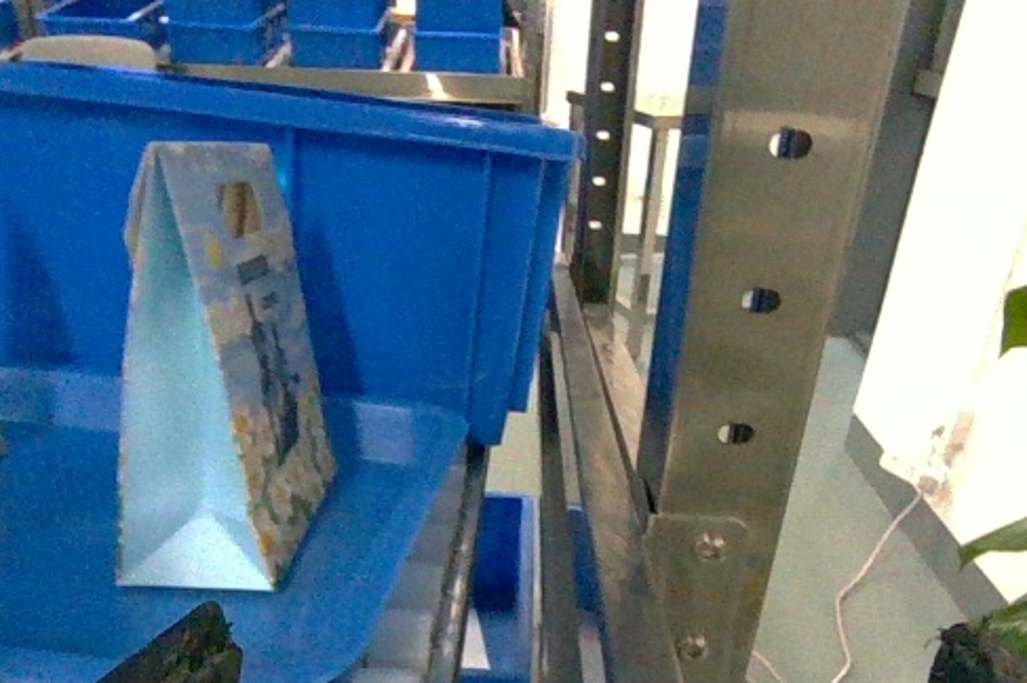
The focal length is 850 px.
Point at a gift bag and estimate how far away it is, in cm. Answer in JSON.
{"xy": [224, 443], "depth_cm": 28.8}
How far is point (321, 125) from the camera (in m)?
0.402
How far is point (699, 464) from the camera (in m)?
0.301
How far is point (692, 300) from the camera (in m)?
0.271
